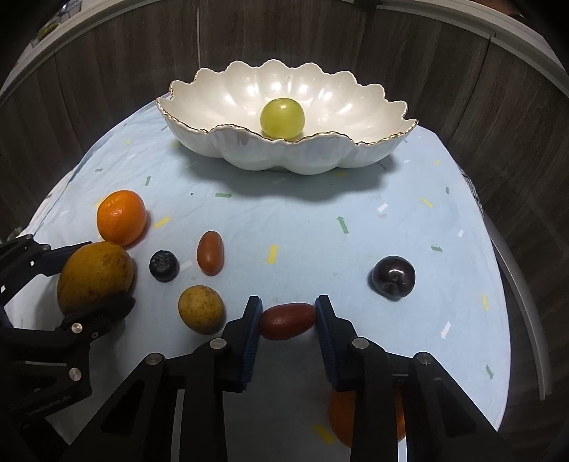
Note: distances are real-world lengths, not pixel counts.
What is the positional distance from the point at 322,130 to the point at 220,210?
0.172m

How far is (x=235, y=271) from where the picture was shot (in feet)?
0.454

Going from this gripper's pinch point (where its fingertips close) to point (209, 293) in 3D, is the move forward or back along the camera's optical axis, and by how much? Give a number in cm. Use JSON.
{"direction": "back", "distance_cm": 2.0}

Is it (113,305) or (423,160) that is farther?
(423,160)

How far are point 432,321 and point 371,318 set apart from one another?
5.0cm

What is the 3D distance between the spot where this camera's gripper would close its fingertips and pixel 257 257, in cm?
3.9

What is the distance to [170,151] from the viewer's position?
0.688 feet

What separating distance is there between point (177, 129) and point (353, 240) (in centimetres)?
16.0

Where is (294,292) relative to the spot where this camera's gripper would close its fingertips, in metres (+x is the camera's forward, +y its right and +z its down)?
(0.004, 0.003, -0.007)

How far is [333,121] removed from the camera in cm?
26.3

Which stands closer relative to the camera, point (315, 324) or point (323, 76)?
point (315, 324)

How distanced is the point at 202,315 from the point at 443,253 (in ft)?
0.625

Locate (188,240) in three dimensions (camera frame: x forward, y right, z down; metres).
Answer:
(0.149, -0.072, -0.003)

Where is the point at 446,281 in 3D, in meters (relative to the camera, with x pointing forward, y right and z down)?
(0.142, 0.129, 0.029)

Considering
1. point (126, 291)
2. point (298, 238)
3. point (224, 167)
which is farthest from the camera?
point (224, 167)

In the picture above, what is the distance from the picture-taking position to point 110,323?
0.297 feet

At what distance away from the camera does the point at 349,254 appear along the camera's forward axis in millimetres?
152

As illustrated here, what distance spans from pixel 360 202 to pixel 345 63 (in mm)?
569

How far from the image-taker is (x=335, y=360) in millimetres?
72

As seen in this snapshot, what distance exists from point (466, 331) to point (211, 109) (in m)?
0.366

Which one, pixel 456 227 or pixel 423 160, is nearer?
pixel 456 227

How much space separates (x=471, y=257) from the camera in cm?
15.5

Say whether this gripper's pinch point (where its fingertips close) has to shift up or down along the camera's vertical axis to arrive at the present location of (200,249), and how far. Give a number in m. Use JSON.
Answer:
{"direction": "up", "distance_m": 0.034}

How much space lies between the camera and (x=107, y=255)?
0.100m

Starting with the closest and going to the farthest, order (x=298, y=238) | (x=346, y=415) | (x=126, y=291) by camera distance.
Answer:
(x=346, y=415)
(x=126, y=291)
(x=298, y=238)

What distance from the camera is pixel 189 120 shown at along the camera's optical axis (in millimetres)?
199

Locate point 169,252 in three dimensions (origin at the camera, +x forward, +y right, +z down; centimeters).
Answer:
(13.4, -8.0, 0.5)
